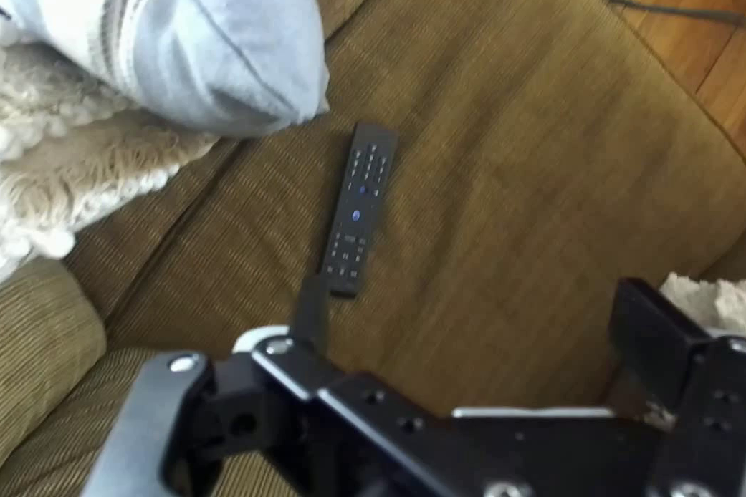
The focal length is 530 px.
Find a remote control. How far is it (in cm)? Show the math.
Position in the image: (367, 173)
Endpoints: (336, 294), (379, 125)
Size in the image = sqrt((379 - 336)^2 + (294 - 125)^2) = 174 px
Real size ≈ 17.6 cm
Distance from the camera = focal length * real size / size in the image = 530 * 17.6 / 174 = 53.6 cm
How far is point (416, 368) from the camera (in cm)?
56.9
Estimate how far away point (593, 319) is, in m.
0.622
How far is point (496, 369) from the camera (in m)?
0.592
